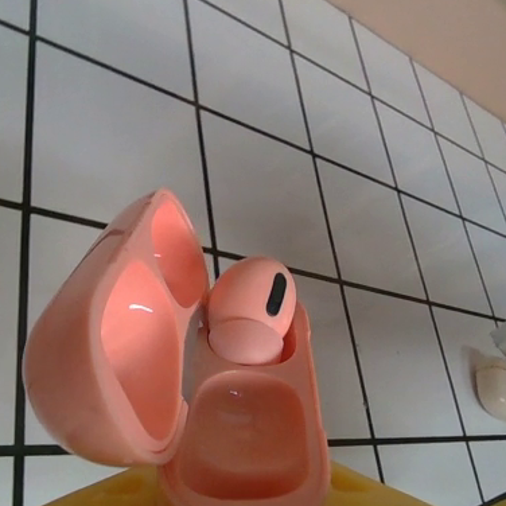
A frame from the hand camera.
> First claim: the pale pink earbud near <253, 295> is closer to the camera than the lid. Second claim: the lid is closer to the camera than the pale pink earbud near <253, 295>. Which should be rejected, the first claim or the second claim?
the first claim
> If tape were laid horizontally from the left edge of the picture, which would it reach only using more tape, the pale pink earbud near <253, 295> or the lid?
the pale pink earbud
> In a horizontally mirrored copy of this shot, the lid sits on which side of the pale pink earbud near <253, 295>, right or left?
right
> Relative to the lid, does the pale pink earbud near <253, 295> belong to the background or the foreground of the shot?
the background
